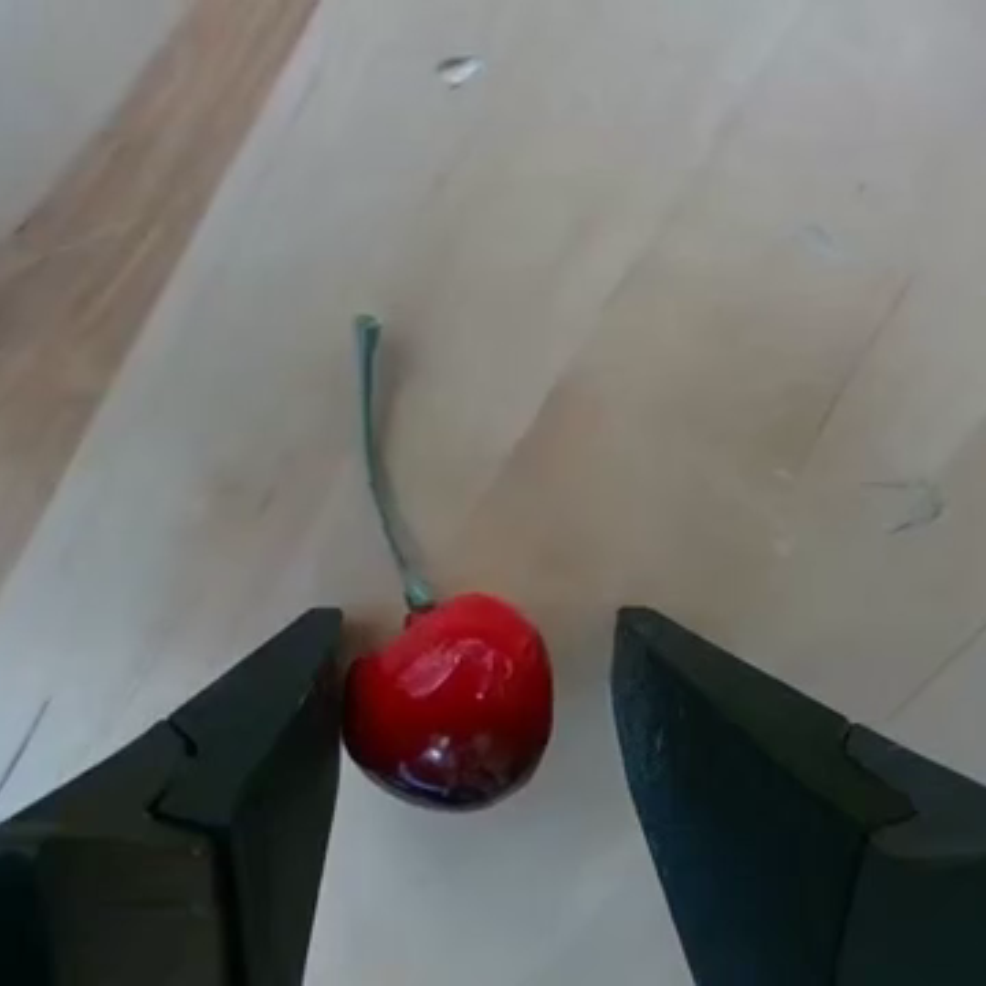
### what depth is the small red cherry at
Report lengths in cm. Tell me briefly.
The depth is 10 centimeters.

